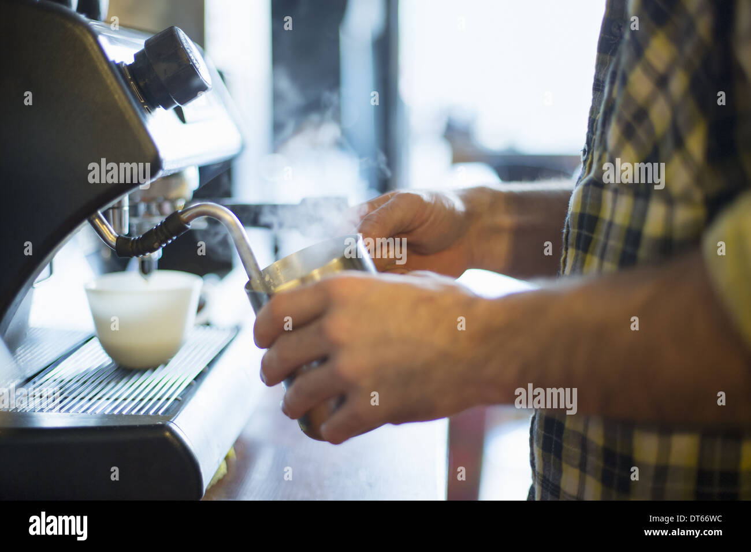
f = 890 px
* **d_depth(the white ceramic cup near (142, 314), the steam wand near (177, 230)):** 4 inches
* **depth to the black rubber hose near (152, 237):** 25 inches
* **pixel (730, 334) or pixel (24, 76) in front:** pixel (730, 334)
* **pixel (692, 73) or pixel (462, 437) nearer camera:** pixel (692, 73)
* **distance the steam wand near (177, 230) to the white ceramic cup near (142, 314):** 5 inches
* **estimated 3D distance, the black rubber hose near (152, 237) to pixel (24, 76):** 5 inches
